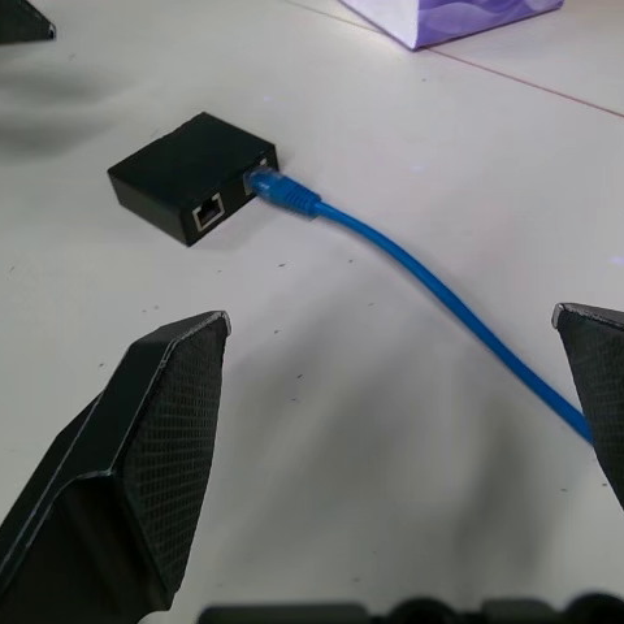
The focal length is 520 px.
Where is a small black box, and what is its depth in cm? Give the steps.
Location: (183, 182)
Endpoints: (139, 215), (248, 132)
Size in pixels = sqrt((248 - 139)^2 + (215 - 132)^2) = 137 px
Actual size: about 5.7 cm
Depth = focal length * actual size / size in pixels = 520 * 5.7 / 137 = 21.6 cm
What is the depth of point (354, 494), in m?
0.139
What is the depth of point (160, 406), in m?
0.068
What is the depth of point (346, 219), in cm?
20.0
